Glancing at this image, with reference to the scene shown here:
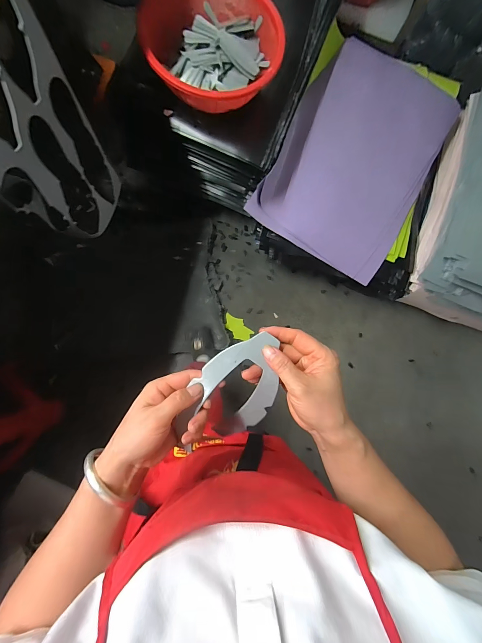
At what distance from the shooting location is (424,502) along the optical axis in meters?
1.488

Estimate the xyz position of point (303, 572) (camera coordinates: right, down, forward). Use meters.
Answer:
(0.046, 0.185, 0.204)

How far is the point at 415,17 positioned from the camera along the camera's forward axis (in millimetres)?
1110

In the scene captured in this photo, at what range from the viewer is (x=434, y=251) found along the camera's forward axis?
98.6 cm

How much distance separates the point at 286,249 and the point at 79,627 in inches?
42.59

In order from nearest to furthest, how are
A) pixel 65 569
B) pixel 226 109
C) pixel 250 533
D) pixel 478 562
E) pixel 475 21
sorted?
1. pixel 250 533
2. pixel 65 569
3. pixel 226 109
4. pixel 475 21
5. pixel 478 562

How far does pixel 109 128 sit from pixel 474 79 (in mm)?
1539

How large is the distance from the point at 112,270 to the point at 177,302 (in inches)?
12.59

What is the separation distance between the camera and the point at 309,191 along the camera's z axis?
1.067m

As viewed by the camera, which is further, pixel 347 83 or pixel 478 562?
pixel 478 562

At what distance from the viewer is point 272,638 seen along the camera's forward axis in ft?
0.564

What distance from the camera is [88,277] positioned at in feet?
3.985

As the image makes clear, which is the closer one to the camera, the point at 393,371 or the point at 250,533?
the point at 250,533

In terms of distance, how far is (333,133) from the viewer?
3.467ft

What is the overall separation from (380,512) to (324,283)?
109.1 centimetres

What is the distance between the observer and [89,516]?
26.7cm

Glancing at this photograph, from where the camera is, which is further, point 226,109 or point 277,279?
point 277,279

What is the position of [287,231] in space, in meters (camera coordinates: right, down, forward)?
(0.177, -0.346, 1.060)

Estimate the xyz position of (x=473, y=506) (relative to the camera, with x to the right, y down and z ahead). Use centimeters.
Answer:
(113.6, 90.5, 135.0)

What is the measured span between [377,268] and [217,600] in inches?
43.16

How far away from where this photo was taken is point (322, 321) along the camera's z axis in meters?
1.283

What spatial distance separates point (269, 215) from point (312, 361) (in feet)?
2.825

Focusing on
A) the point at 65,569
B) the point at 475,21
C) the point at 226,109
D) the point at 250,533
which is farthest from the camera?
the point at 475,21
